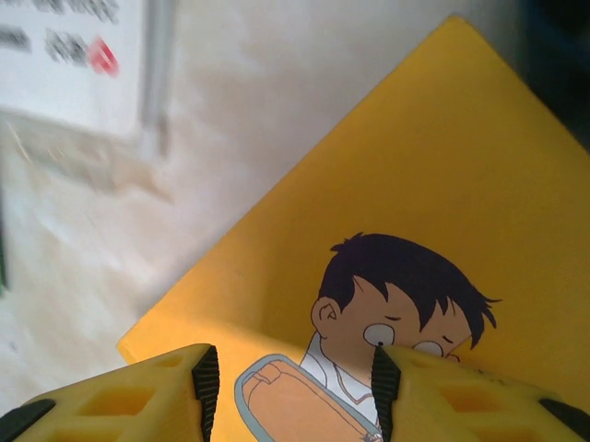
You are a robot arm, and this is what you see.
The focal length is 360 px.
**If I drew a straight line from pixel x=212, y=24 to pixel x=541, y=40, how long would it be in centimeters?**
8.4 centimeters

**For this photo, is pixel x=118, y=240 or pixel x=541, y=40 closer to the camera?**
pixel x=541, y=40

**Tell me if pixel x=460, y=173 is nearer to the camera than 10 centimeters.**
yes

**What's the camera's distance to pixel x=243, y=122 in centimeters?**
10.8 centimeters

